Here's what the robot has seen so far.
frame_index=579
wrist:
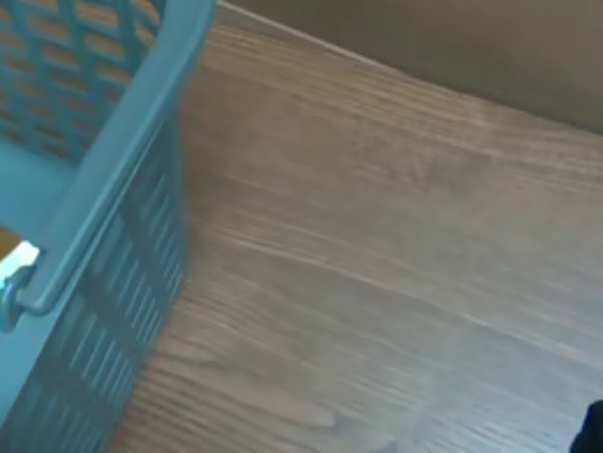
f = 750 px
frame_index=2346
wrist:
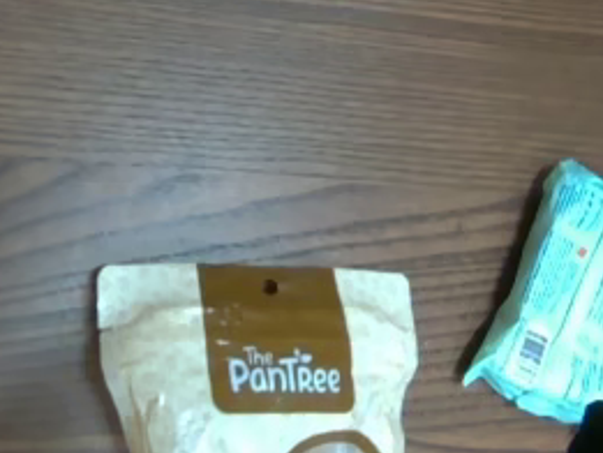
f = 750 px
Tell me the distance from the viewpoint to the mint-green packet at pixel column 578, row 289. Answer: 0.388 m
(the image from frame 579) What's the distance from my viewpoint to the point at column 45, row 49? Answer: 0.383 m
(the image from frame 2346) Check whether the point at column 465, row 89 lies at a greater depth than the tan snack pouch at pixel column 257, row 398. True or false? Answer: True
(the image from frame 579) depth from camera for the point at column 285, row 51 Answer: 0.594 m
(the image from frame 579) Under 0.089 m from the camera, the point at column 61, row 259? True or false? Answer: False
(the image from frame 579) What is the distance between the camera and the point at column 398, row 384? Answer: 0.491 m
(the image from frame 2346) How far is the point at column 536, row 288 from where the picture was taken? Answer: 0.382 m
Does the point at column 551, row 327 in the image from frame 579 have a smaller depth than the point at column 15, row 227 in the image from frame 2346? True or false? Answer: False
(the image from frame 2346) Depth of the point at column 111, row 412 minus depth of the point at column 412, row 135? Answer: -0.068 m
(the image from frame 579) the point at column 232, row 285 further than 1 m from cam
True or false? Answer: False
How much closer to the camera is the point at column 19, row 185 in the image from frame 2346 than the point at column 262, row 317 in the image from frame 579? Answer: 0.185 m
